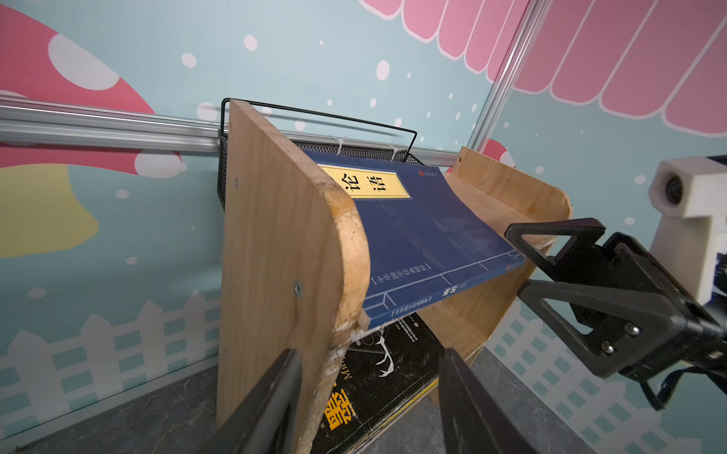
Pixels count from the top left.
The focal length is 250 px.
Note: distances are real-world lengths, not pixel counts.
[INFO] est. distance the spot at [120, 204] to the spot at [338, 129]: 33 centimeters
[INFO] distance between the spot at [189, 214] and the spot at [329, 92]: 28 centimeters
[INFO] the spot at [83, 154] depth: 28 centimeters
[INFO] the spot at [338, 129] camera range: 46 centimeters
